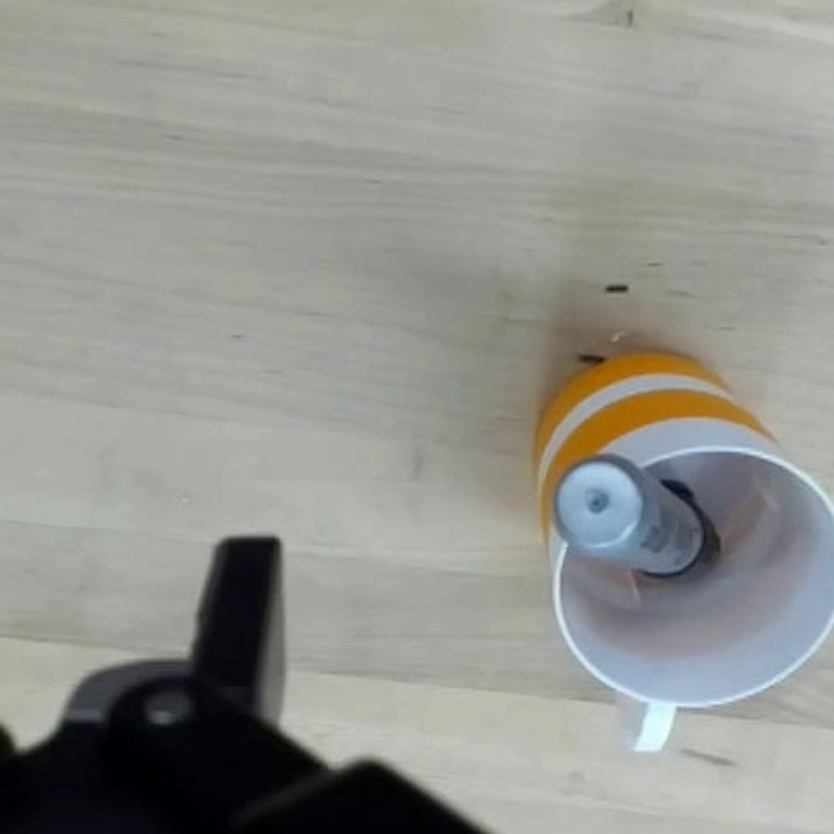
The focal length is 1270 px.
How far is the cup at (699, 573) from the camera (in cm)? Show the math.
True span ≈ 10.3 cm
Edges: (568, 379), (774, 684)
Span in pixels = √((774 − 568)² + (684 − 379)²) = 368 px
Depth = focal length × true span / span in pixels = 1270 × 10.3 / 368 = 35.5 cm
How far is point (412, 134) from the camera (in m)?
0.35
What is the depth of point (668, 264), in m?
0.37
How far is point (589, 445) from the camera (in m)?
0.33
